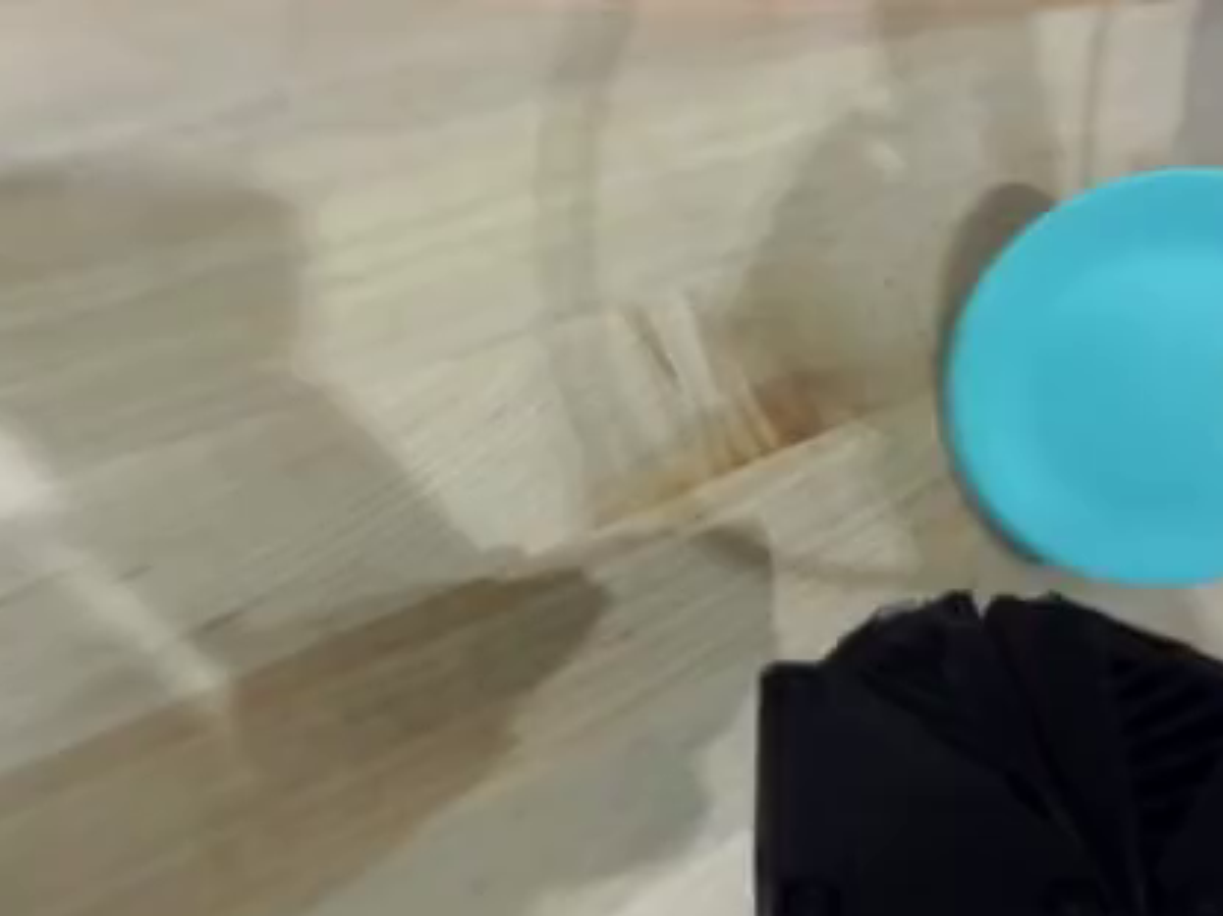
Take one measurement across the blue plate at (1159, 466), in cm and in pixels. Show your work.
Real span: about 11.5 cm
Edges: (1146, 581), (1191, 171)
Span in the image = sqrt((1191 - 1146)^2 + (581 - 171)^2) = 412 px
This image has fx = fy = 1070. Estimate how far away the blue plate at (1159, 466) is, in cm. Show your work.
Depth = focal length * real span / span in the image = 1070 * 11.5 / 412 = 29.9 cm
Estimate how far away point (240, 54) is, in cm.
19.1
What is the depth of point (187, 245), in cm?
19.1
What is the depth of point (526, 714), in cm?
24.2
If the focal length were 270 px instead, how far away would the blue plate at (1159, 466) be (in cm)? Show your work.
Depth = focal length * real span / span in the image = 270 * 11.5 / 412 = 7.5 cm
